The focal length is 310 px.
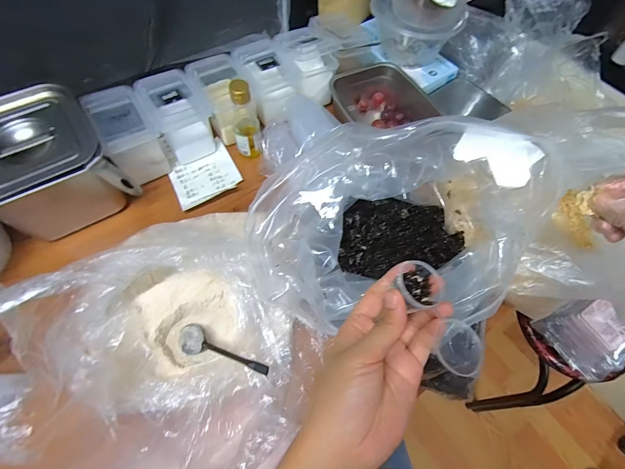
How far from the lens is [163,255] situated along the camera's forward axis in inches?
12.93

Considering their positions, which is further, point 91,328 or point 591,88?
point 591,88

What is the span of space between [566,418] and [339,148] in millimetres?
1459

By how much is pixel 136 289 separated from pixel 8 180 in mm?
208

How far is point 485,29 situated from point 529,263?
0.515 meters

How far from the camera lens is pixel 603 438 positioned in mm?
1117

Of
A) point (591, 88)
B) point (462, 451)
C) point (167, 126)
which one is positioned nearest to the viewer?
point (167, 126)

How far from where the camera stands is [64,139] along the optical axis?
416 millimetres

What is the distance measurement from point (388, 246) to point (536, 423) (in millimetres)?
1173

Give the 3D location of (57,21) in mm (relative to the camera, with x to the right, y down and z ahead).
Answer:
(-487, -406, 601)

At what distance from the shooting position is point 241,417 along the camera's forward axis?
1.189ft

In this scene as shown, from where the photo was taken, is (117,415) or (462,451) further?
(462,451)

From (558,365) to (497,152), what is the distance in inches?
29.69

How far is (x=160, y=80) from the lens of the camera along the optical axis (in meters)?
0.497

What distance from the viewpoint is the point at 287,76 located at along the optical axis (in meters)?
0.576

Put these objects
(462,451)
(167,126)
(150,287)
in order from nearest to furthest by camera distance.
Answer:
(150,287) → (167,126) → (462,451)

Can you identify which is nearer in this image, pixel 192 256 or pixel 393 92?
pixel 192 256

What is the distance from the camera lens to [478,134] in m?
0.272

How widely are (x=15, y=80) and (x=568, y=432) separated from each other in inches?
74.37

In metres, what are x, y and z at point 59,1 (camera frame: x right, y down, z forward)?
(-0.477, -0.439, 0.594)

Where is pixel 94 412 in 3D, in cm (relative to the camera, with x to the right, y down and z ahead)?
(-20.3, 16.5, 29.2)

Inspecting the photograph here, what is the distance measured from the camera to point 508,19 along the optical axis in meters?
0.691

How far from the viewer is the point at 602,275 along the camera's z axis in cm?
43.6
